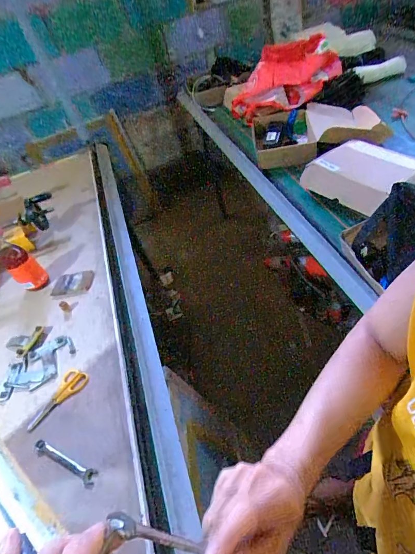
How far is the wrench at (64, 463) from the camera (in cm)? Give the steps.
Edges: (34, 446), (93, 480)
Actual span across the line of sight ~ 11.8 cm
Apparent span = sqrt((93 - 34)**2 + (480 - 446)**2) = 68 px
Focal length ~ 340 px
Depth = focal length * actual span / apparent span = 340 * 11.8 / 68 = 59.0 cm
